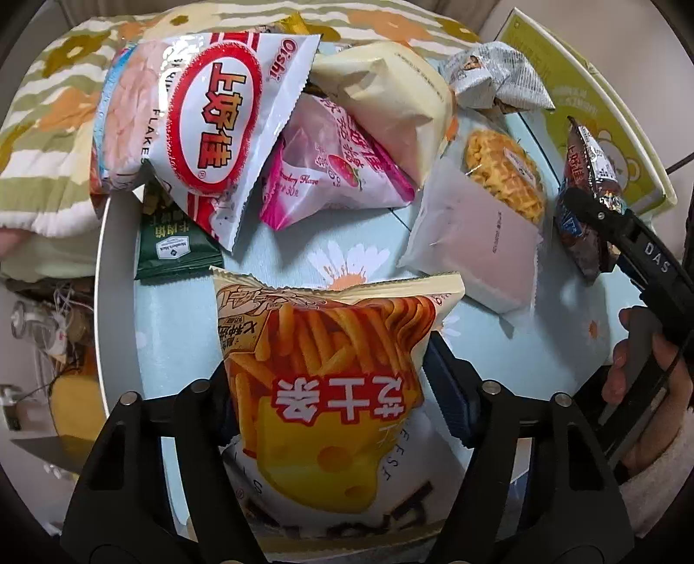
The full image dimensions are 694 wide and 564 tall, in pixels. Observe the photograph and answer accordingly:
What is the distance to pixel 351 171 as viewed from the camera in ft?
0.40

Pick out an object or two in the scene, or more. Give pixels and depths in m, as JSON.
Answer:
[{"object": "waffle packet", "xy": [491, 217], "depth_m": 0.138}, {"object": "pink strawberry bag", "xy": [329, 173], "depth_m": 0.109}, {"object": "round table", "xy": [276, 256], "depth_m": 0.143}]

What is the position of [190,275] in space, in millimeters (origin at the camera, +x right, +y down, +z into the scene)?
(-84, 5, 126)

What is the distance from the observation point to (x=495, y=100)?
19.4cm

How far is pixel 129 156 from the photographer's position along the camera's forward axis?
75 millimetres

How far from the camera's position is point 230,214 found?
4.58 inches

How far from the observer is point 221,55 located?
0.08 metres

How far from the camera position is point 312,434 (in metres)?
0.06

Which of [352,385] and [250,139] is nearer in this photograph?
[352,385]

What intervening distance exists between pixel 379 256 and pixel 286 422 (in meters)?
0.11

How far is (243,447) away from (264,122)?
0.413ft

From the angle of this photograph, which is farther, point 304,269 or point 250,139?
point 304,269

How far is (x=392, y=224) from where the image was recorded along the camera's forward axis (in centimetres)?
16.4

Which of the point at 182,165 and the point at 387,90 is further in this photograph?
the point at 387,90

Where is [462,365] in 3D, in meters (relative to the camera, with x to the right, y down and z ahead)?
(0.041, 0.035, 0.084)

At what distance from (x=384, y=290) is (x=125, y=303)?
13.1 cm

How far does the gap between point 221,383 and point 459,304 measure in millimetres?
139

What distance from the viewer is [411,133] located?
143mm
